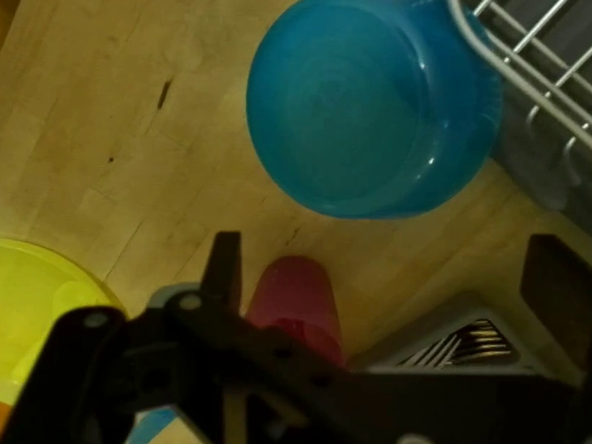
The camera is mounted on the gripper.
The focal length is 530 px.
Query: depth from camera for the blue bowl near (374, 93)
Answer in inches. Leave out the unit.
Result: 8
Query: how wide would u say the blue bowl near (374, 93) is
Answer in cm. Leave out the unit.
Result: 10
